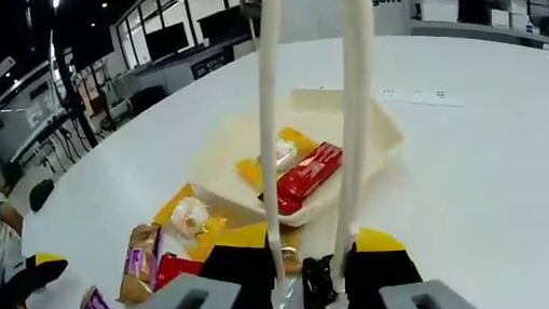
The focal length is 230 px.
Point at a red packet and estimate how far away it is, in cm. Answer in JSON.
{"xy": [172, 266], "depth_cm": 11.9}
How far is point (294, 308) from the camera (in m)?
0.102
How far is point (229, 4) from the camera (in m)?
3.132
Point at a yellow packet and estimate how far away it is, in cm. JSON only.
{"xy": [291, 142], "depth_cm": 22.5}
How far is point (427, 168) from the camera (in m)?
0.188
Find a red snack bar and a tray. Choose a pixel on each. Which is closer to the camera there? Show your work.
Red snack bar: pixel (316, 169), depth ≈ 18.8 cm
Tray: pixel (313, 111), depth ≈ 30.8 cm
Comparison: 18.8 < 30.8
Closer: red snack bar
